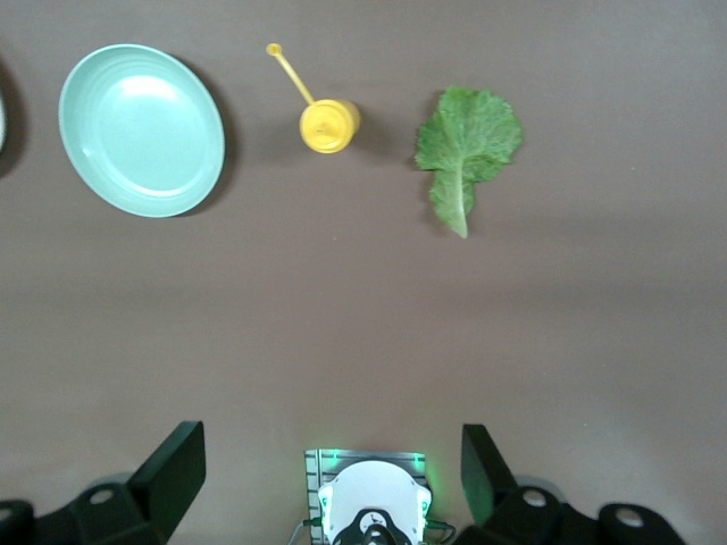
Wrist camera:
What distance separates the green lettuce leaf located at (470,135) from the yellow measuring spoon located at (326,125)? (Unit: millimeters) About 204 millimetres
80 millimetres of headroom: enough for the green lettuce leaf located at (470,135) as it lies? Yep
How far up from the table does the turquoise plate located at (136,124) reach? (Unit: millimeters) About 17 millimetres
